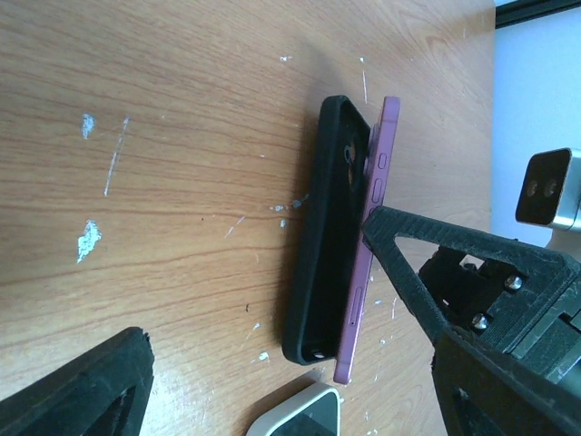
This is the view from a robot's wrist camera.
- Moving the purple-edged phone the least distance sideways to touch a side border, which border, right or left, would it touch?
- right
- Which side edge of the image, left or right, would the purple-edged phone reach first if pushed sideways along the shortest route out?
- right
